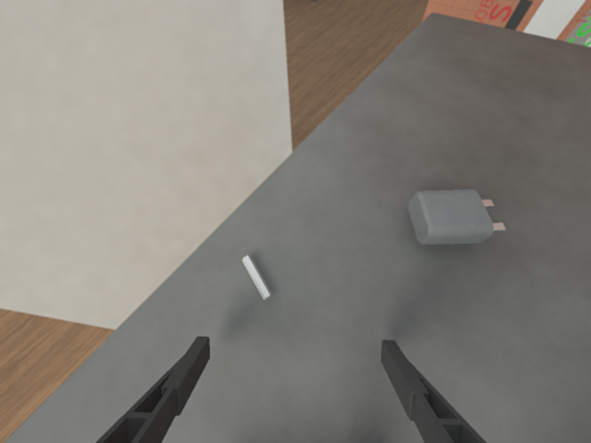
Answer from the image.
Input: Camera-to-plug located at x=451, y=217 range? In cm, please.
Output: 18.1 cm
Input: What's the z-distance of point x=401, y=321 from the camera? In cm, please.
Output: 16.9 cm
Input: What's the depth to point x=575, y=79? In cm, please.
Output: 30.1 cm
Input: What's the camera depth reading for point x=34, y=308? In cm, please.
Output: 45.3 cm
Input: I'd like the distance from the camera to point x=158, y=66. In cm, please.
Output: 42.0 cm
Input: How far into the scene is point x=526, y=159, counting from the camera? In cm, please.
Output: 23.9 cm
